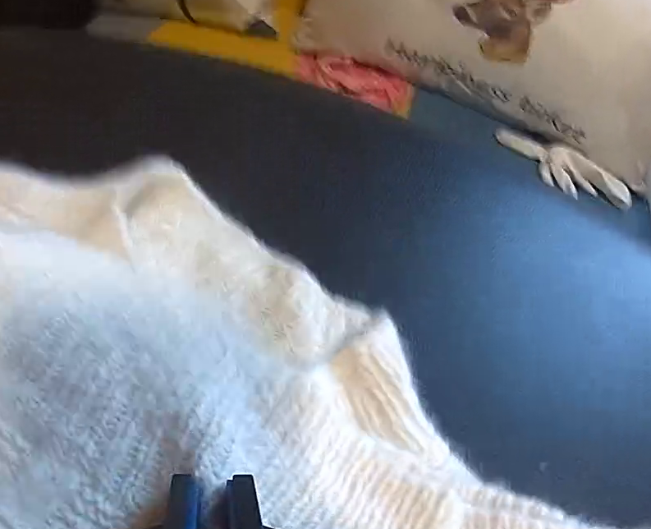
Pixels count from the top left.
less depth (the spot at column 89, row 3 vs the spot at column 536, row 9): The spot at column 536, row 9.
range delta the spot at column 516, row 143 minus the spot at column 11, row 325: 453 millimeters.
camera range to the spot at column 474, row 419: 177 millimeters.
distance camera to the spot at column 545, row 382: 193 millimeters.
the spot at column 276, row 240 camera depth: 206 millimeters.
